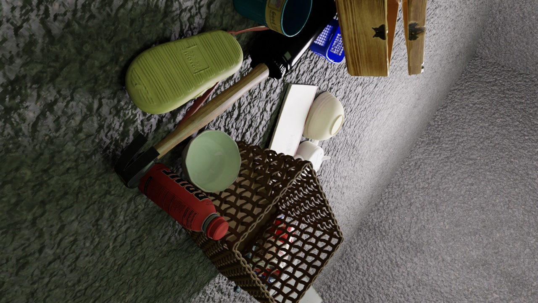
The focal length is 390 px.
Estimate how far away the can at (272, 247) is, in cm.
97.3
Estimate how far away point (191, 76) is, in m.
0.544
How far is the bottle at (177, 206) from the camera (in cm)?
65.2
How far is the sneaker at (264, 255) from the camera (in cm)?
108.2
